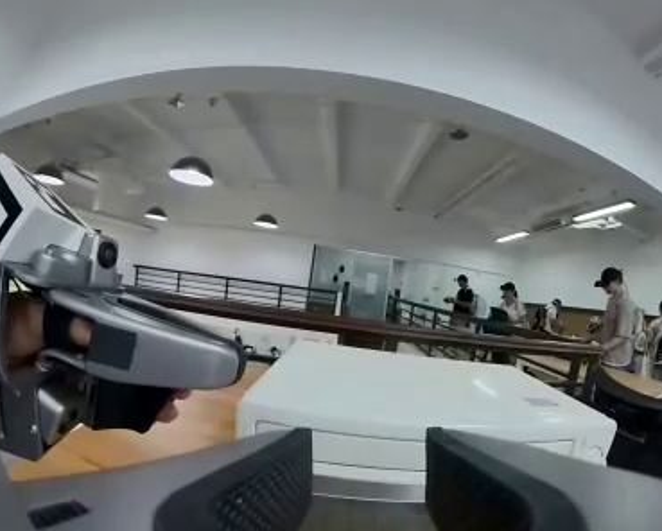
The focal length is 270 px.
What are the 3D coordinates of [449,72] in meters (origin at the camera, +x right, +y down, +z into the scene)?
(0.577, -1.021, 1.190)

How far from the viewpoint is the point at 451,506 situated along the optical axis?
7.2cm

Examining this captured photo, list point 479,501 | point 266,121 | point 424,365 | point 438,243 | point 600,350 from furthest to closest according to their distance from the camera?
point 438,243 > point 266,121 > point 600,350 > point 424,365 > point 479,501

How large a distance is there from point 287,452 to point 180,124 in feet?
16.748

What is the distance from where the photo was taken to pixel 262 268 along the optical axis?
19.572 ft

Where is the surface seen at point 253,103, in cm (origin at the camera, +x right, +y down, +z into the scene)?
(-107.6, -221.3, 345.8)

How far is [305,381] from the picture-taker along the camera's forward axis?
276 mm

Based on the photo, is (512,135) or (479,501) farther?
(512,135)

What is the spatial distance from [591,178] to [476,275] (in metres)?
2.867

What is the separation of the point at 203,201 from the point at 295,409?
641.0cm

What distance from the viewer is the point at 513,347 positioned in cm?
114.4

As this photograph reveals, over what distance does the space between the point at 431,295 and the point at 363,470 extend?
5.592 metres

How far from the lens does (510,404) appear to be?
9.64 inches

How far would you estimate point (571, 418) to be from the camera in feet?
0.652

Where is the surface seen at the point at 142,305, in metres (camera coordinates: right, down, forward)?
(-0.126, 0.024, 0.164)

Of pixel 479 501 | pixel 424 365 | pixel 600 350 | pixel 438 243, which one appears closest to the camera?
pixel 479 501

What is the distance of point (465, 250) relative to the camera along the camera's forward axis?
5297mm

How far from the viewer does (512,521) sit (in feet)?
0.139

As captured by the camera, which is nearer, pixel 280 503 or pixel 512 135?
pixel 280 503

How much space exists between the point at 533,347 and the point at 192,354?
1.577 m

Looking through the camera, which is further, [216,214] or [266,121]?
[216,214]

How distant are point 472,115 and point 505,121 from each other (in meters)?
0.180

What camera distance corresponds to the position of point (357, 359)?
389 mm
